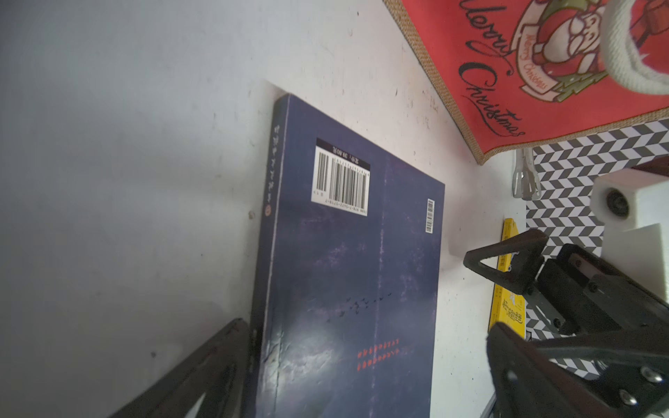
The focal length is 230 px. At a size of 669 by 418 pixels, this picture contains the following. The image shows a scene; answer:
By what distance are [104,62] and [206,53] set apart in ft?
0.116

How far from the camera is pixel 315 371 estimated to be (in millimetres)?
113

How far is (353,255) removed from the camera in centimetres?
13.6

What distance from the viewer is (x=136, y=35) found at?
8.4 centimetres

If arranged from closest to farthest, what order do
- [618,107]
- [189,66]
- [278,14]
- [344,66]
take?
[189,66] → [278,14] → [344,66] → [618,107]

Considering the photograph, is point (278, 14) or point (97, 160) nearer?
point (97, 160)

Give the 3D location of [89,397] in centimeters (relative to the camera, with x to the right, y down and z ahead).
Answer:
(-7.5, 5.0, 6.8)

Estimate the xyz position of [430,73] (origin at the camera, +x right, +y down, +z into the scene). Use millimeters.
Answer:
(84, -131, 229)

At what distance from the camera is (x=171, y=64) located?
0.091m

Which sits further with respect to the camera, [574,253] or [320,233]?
[574,253]

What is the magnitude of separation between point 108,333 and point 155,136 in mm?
63

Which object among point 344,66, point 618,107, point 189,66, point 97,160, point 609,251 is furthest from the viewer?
point 618,107

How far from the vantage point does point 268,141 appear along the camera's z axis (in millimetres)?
118

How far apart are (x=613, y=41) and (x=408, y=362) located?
24.1cm

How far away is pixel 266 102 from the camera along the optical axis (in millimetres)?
118

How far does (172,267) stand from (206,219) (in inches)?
0.79

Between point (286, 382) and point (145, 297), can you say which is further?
point (286, 382)

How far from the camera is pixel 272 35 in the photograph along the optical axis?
12.1cm

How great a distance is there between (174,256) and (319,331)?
0.071m

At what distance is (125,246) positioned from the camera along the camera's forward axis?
0.077 m

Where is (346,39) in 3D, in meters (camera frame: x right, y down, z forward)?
(0.001, -0.113, 0.160)

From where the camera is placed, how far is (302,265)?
0.111m
